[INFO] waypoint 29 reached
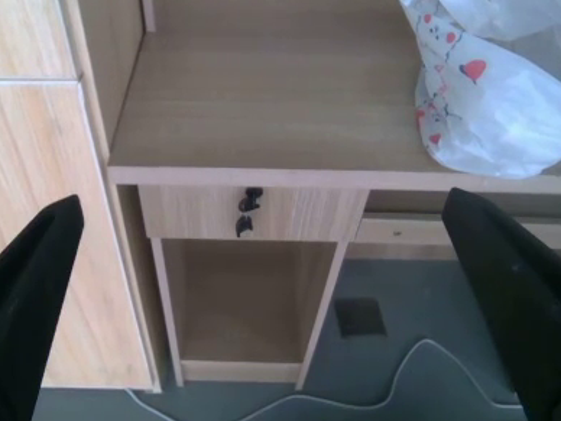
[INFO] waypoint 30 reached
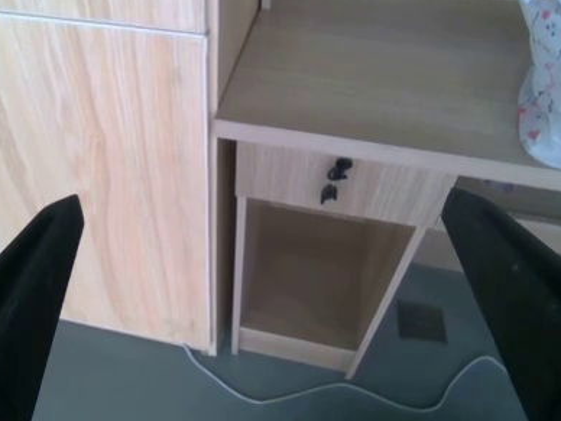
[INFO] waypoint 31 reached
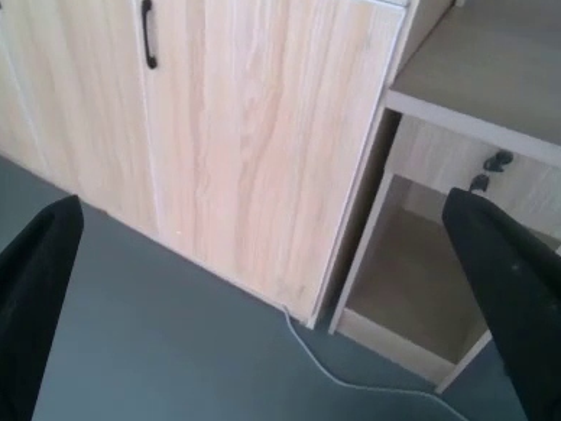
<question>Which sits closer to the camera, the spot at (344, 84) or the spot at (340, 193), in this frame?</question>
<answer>The spot at (344, 84)</answer>
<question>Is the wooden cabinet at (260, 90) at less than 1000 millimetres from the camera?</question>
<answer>Yes</answer>
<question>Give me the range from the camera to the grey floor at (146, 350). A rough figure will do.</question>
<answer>980 millimetres</answer>
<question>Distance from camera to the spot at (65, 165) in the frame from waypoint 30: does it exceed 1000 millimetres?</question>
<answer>No</answer>
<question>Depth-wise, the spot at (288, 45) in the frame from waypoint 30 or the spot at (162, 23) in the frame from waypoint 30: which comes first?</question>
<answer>The spot at (162, 23) in the frame from waypoint 30</answer>
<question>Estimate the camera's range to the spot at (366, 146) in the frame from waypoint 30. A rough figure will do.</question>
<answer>563 millimetres</answer>
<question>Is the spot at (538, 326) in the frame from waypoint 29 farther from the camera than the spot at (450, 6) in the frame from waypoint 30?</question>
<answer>No</answer>
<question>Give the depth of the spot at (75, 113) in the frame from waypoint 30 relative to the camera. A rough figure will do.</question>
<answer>570 millimetres</answer>
